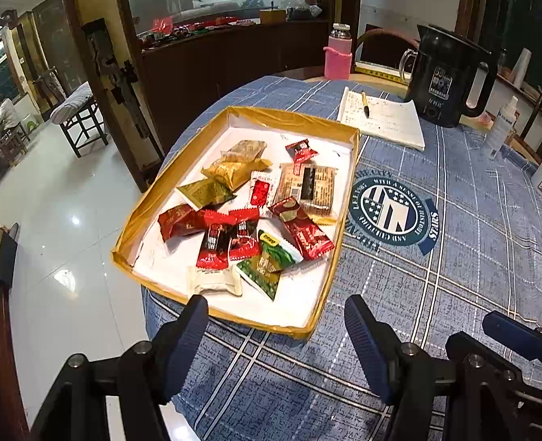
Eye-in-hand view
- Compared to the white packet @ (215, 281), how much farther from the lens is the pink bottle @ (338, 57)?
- 34.8 centimetres
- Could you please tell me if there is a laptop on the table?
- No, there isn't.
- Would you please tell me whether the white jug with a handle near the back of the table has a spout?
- The jug is actually black rather than white, and it does have a spout.
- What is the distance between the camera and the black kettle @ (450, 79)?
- 36.4 centimetres
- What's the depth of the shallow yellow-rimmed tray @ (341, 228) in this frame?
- 23.3 centimetres
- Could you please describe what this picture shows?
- A shallow tray of colorful wrapped packets sits on a cloth-covered table, with paper, a pen, a jug and a bottle nearby and black gripper fingers along the bottom edge.
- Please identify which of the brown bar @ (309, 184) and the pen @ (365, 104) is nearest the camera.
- the brown bar
